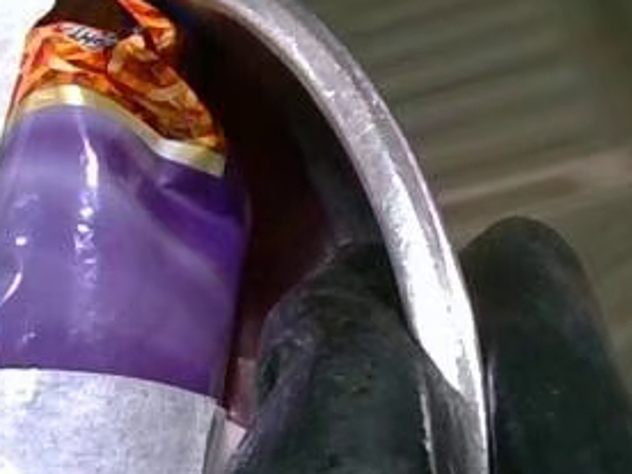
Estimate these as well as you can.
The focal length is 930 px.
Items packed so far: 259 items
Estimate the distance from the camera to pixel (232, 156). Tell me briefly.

Approximately 4.8 inches.

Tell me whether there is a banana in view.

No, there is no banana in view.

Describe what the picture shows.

A close-up shows a glossy packet with a pale band at the bottom, next to a curved silvery rim between two dark rounded fingers, with a blurry brownish-grey background.

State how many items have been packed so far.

So far, 259 items have been packed.

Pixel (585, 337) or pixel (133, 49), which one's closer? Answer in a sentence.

I'd say pixel (585, 337).

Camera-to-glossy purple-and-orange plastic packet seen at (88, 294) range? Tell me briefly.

Roughly 4.0 inches.

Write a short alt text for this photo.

A shiny purple and orange packet sits beside a curved metal rim with dark gripper fingers on either side of it.

